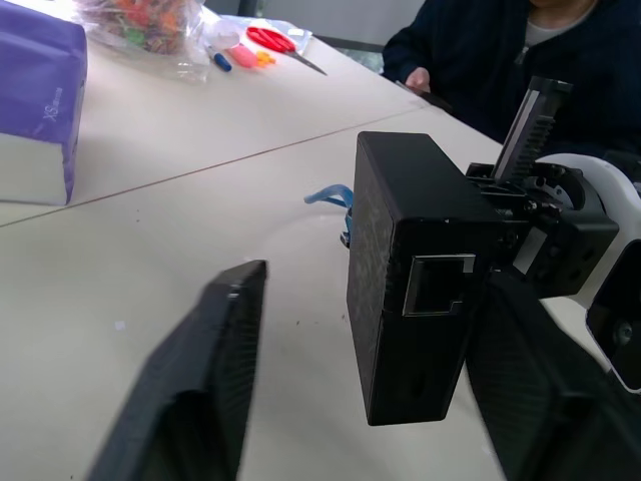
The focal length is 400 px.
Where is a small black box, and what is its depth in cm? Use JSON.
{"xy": [426, 230], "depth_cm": 7.3}
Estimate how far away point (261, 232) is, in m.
0.273
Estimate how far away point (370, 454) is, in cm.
18.1
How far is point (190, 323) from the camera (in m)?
0.071
